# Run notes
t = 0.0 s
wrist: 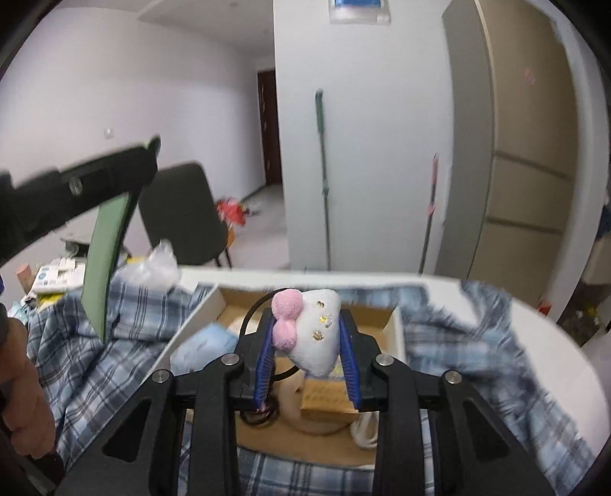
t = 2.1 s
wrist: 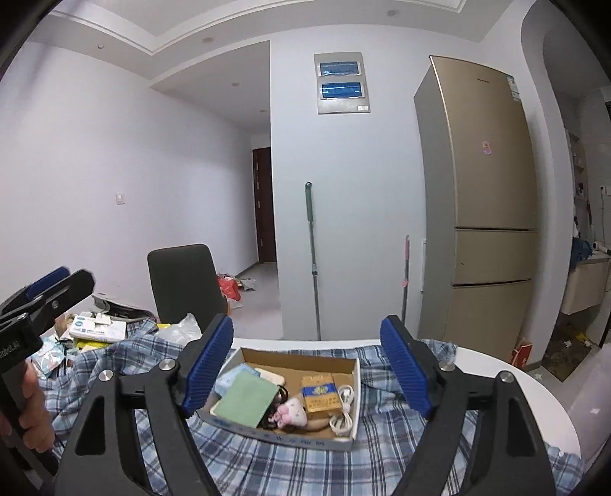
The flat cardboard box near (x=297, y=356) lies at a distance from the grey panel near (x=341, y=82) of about 1546 mm.
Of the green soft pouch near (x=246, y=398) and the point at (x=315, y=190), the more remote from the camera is the point at (x=315, y=190).
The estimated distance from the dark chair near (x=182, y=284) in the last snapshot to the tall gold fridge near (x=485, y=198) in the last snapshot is 1467 mm.
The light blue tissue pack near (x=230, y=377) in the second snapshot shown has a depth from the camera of 348 mm.
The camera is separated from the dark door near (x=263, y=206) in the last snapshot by 4216 mm.
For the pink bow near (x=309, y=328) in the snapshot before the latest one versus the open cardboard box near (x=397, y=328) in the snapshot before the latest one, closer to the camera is the pink bow.
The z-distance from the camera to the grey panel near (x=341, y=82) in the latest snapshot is 1202 mm.
